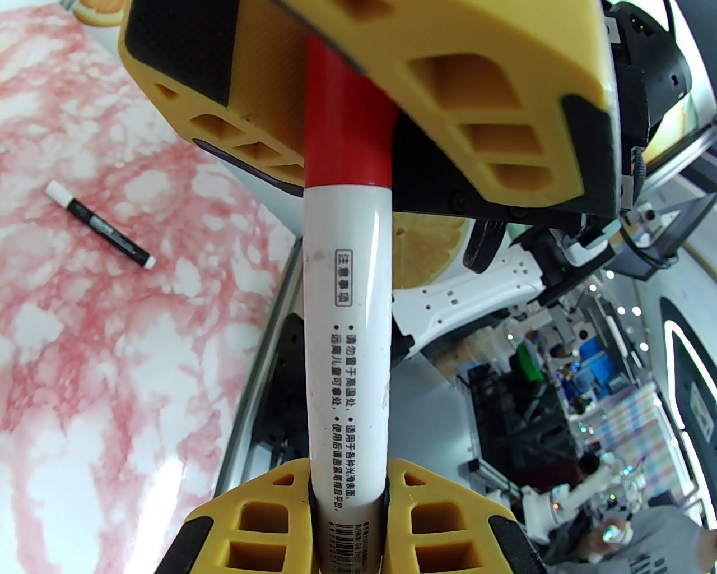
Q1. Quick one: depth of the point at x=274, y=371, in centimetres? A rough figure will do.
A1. 41

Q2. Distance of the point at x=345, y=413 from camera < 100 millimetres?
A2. Yes.

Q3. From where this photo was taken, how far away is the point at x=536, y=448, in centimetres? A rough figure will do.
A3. 266

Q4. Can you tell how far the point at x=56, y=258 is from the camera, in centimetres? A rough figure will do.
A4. 26

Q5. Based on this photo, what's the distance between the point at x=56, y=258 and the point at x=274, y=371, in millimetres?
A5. 265

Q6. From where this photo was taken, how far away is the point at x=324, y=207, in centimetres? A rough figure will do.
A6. 6

